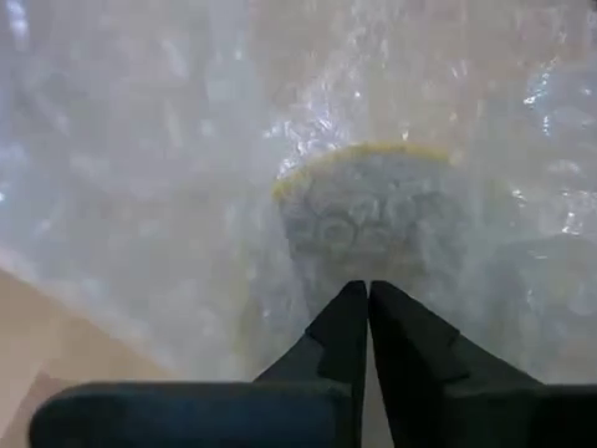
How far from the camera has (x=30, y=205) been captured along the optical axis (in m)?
0.208

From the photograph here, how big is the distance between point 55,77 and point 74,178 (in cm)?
5.5

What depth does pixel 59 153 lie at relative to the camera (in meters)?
0.211

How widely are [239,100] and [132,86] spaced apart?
55 millimetres

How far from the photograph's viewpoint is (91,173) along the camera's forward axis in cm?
20.6

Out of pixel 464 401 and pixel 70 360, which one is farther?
pixel 70 360

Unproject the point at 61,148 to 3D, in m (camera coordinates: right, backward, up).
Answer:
(-0.118, -0.211, 0.038)

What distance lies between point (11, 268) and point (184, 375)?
101mm

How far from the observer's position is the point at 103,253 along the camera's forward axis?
0.647 ft

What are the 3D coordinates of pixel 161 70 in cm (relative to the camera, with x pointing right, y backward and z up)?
(-6.8, -20.7, 7.7)

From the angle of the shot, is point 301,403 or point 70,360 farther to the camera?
point 70,360

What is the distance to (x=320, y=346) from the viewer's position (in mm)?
68

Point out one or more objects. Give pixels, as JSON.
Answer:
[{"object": "bubble wrap", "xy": [365, 269]}]

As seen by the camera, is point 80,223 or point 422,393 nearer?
point 422,393

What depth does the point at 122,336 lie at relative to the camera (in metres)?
0.193

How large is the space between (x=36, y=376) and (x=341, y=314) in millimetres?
168

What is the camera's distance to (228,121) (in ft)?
0.652

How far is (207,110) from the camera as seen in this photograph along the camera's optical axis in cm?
20.1
